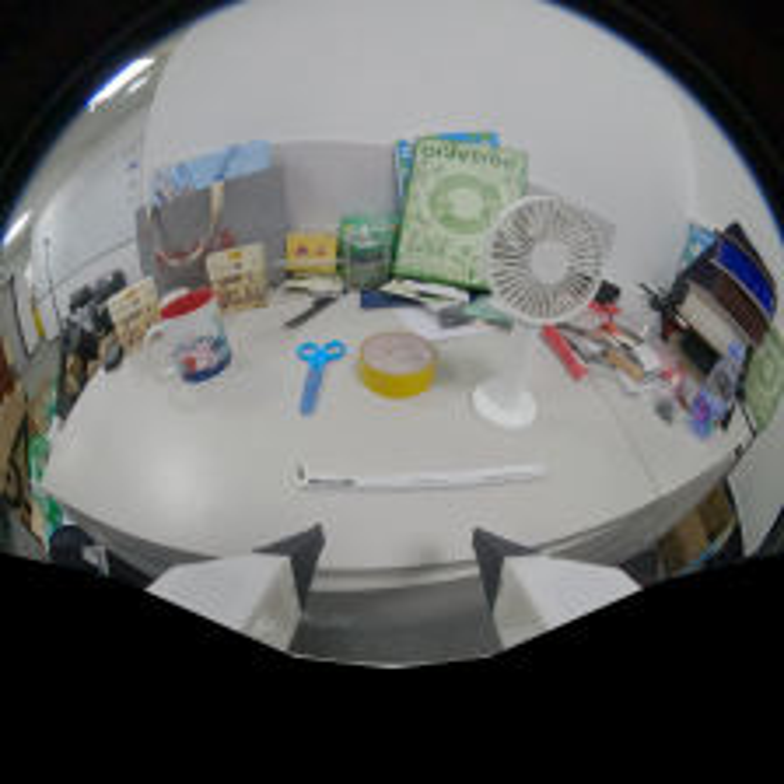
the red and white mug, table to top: 9.2 cm
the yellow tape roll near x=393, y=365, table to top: 3.2 cm
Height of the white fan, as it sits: 20.7 cm
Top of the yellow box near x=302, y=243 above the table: 10.7 cm
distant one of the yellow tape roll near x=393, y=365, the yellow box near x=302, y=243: the yellow box
